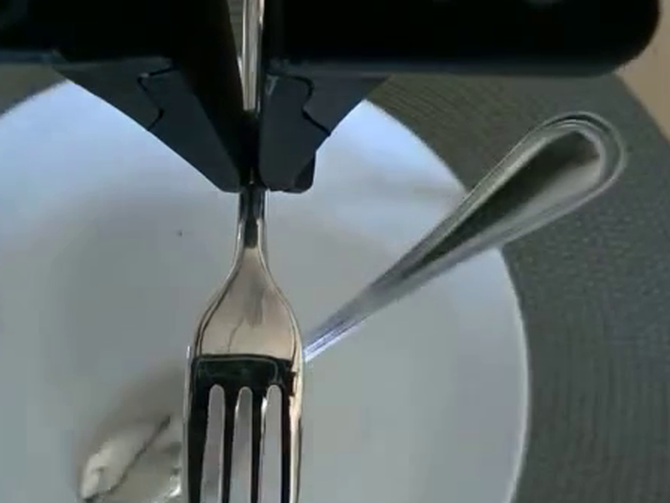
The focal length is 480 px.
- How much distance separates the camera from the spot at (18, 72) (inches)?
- 7.1 inches
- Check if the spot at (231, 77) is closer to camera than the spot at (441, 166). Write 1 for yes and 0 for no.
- 1
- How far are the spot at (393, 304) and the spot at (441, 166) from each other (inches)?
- 2.3 inches
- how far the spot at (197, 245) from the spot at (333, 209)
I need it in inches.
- 2.1 inches
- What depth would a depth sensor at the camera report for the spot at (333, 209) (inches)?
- 7.4 inches
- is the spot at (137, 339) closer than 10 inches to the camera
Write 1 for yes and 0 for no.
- 1
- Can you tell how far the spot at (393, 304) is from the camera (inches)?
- 7.3 inches
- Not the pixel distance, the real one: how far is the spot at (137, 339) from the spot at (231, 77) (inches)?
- 5.0 inches
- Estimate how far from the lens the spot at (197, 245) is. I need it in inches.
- 7.1 inches
